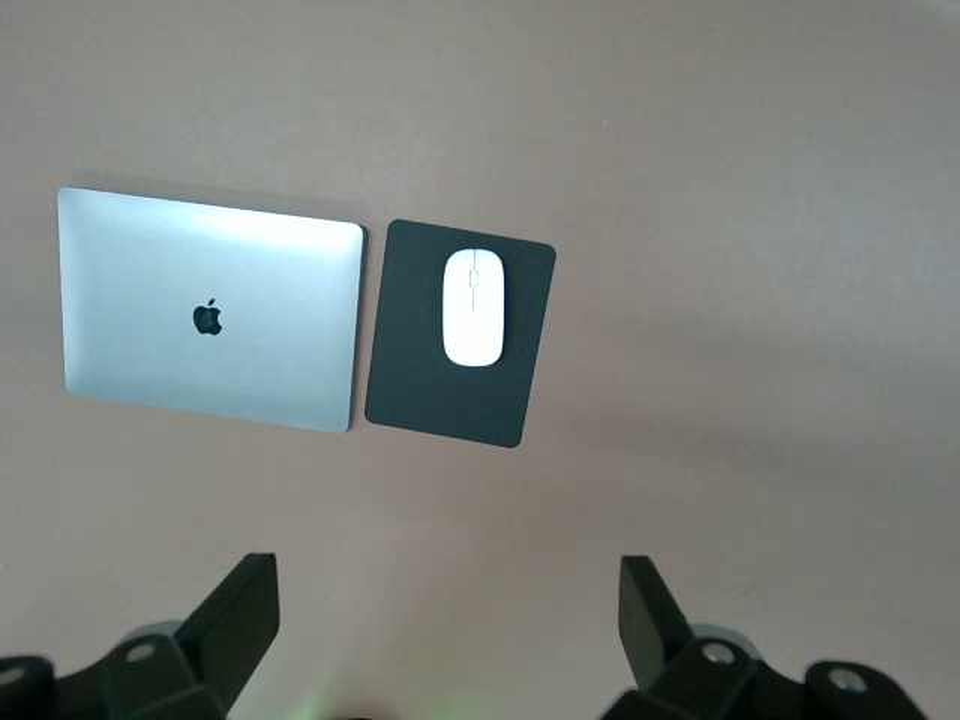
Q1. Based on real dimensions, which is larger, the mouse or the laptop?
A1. laptop

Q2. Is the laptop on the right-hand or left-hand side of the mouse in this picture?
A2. left

